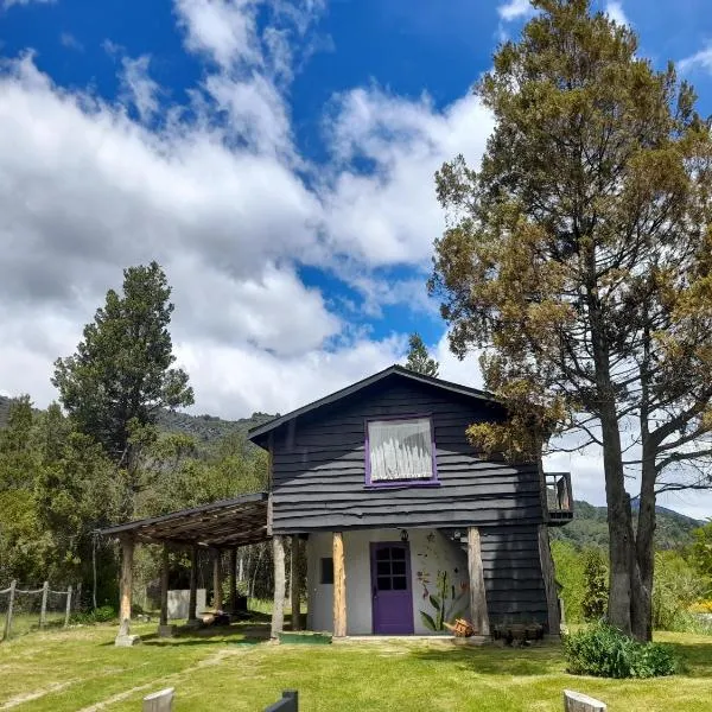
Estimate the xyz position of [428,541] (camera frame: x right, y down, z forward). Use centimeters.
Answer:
(196, 498, 1778)

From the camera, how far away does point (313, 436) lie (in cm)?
1738

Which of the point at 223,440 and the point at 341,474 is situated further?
the point at 223,440

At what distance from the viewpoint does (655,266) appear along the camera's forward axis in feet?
44.4

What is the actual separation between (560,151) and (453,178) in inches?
114

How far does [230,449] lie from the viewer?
46.1 meters

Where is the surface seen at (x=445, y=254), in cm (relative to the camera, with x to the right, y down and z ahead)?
(202, -229, 1499)

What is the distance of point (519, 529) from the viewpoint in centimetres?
1588

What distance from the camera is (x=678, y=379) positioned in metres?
12.7

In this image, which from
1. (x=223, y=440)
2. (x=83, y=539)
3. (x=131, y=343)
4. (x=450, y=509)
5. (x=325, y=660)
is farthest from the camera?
(x=223, y=440)

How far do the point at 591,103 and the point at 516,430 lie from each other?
695cm

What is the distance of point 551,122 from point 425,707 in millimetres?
11468

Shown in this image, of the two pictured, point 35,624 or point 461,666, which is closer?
point 461,666

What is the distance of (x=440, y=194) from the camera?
54.3 feet

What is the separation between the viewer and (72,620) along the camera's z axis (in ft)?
78.2

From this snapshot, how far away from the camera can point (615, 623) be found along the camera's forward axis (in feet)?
40.5

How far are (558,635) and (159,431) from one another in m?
22.7

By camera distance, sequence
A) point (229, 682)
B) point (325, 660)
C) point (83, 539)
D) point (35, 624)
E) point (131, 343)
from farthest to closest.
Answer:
point (131, 343), point (83, 539), point (35, 624), point (325, 660), point (229, 682)

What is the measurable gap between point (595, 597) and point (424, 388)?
925cm

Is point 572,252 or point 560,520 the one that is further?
point 560,520

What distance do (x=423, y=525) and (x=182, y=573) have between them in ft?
58.7

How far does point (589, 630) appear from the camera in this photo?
11094 mm

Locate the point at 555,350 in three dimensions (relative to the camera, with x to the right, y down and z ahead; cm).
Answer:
(404, -11, 1340)
